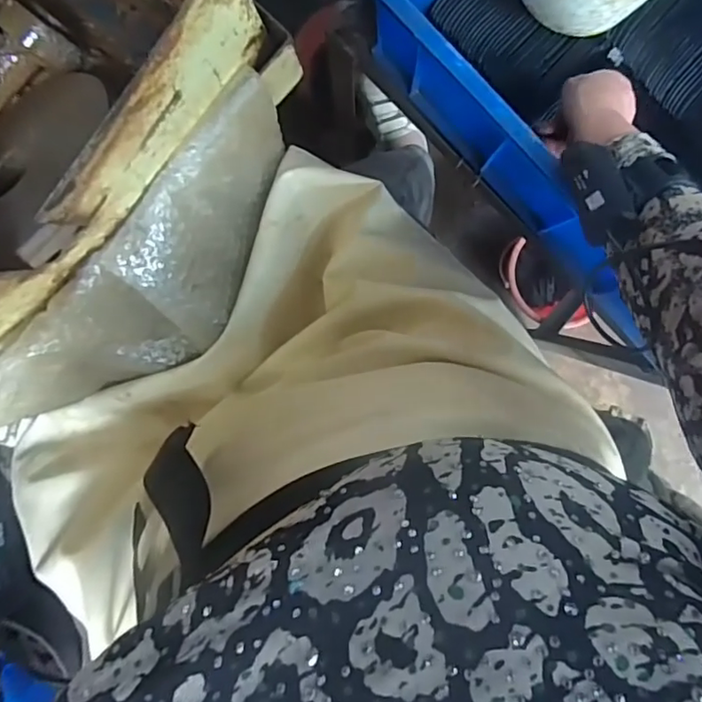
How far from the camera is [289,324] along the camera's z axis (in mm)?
572

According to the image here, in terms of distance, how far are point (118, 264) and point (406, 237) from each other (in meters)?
0.247

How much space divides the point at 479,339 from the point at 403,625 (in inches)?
10.41

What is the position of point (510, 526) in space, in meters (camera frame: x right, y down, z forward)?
(0.049, 0.052, 0.171)

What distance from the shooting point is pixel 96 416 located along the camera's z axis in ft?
2.110

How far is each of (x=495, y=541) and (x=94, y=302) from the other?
41.5 centimetres

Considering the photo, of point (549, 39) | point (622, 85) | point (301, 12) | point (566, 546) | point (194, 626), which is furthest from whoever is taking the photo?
point (301, 12)

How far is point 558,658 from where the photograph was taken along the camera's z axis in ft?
0.479

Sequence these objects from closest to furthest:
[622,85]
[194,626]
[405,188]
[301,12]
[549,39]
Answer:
1. [194,626]
2. [622,85]
3. [549,39]
4. [405,188]
5. [301,12]

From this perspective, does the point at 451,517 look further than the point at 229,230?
No

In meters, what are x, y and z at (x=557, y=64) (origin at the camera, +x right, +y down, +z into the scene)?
(0.213, -0.296, 0.530)

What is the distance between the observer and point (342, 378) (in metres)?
0.429

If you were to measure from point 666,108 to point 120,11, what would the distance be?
1.799 feet

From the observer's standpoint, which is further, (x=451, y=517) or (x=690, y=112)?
(x=690, y=112)

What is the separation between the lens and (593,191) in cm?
33.5

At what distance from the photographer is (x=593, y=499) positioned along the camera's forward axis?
186 mm

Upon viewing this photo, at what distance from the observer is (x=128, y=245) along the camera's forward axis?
1.538 feet

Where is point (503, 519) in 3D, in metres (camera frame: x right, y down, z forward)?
(0.047, 0.050, 0.173)

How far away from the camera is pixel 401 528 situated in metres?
0.178

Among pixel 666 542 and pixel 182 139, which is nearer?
pixel 666 542

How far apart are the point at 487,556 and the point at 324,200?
1.526 feet

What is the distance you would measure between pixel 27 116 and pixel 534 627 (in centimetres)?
54.6

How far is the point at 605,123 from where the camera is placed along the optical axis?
389mm
